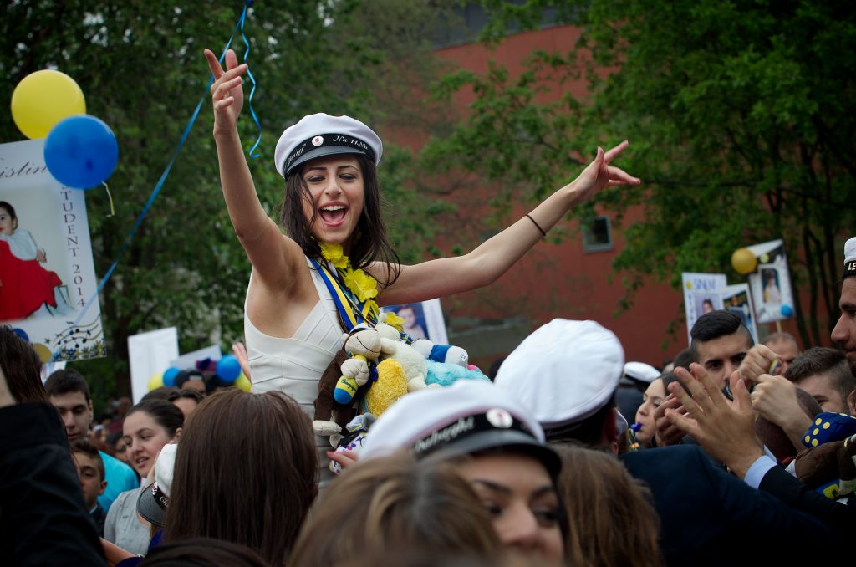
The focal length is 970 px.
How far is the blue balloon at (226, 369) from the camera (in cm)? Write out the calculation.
Endpoints: (228, 354), (228, 383)
Actual span ≈ 23.7 cm
Span in pixels = 383 − 354 = 29 px
Depth = focal length × actual span / span in pixels = 970 × 23.7 / 29 = 792.7 cm
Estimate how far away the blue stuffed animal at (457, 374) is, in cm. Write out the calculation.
Endpoints: (425, 373), (489, 379)
Actual span ≈ 20.4 cm
Span in pixels = √((489 − 425)² + (379 − 373)²) = 64 px
Depth = focal length × actual span / span in pixels = 970 × 20.4 / 64 = 309.2 cm
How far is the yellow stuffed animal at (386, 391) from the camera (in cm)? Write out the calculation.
Endpoints: (364, 402), (403, 369)
Actual span ≈ 15.3 cm
Span in pixels = √((403 − 364)² + (402 − 369)²) = 51 px
Depth = focal length × actual span / span in pixels = 970 × 15.3 / 51 = 291.0 cm
